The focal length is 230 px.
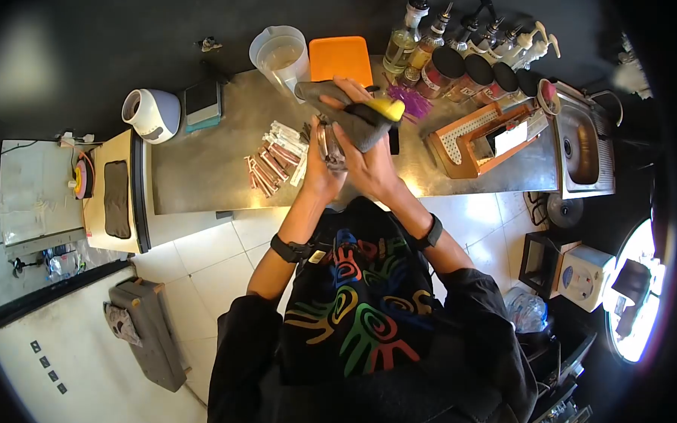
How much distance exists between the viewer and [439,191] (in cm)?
64.8

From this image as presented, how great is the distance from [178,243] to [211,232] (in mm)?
316

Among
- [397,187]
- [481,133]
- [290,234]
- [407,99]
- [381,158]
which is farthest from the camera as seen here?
[407,99]

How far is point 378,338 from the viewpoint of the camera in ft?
0.71

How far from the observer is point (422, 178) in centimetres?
64.7

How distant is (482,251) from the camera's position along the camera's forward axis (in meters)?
1.46

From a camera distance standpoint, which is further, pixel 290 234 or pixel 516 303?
pixel 516 303

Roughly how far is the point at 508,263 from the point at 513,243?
16.3cm

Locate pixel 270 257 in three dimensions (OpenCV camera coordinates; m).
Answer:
(-0.113, 0.078, 0.370)

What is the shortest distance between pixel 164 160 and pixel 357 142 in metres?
0.77

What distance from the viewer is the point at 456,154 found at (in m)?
0.61

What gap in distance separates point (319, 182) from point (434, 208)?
126.2 centimetres

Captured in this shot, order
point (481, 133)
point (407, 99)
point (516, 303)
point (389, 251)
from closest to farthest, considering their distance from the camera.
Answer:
point (389, 251)
point (481, 133)
point (407, 99)
point (516, 303)

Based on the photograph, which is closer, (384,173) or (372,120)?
(372,120)

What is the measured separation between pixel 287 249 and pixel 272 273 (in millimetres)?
58

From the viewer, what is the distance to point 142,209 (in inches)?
24.65

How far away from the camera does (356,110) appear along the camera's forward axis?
0.24 meters

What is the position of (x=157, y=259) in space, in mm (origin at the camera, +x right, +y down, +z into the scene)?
(-1478, 408, 1444)

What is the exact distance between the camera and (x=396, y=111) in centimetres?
21.0

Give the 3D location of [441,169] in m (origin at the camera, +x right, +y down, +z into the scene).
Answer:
(0.322, -0.129, 0.658)

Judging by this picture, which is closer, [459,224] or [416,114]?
[416,114]

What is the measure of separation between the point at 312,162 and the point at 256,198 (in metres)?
0.41

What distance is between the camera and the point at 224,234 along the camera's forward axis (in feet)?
4.82
